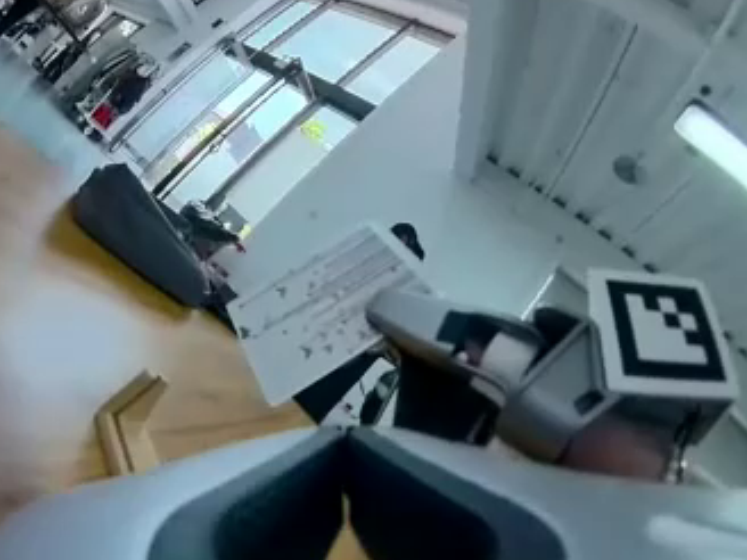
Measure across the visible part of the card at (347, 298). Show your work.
Actual size: about 14.3 cm
Edge pixels: (246, 359), (416, 257)
Apparent size = sqrt((416 - 246)^2 + (359 - 257)^2) = 198 px
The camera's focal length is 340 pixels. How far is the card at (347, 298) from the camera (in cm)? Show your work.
Distance = focal length * actual size / apparent size = 340 * 14.3 / 198 = 24.6 cm
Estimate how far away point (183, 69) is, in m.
4.109
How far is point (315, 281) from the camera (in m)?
0.257
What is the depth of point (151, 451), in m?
0.239
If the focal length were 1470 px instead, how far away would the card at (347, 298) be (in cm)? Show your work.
Distance = focal length * actual size / apparent size = 1470 * 14.3 / 198 = 106.2 cm
